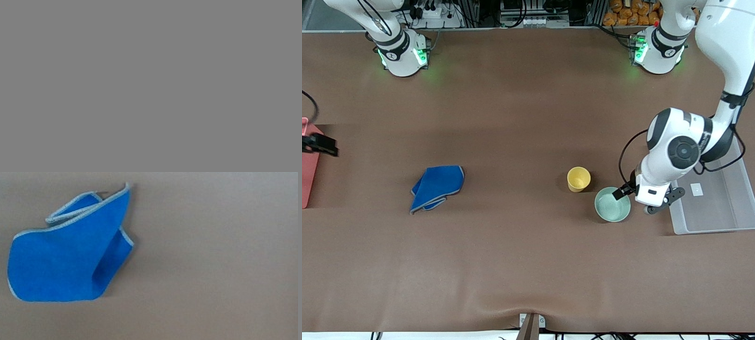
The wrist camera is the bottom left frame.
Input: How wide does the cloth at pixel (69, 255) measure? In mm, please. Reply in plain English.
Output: The real width of the cloth at pixel (69, 255) is roughly 170 mm.
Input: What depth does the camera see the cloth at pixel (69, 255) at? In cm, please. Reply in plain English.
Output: From the lens, the cloth at pixel (69, 255) is about 49.7 cm away.
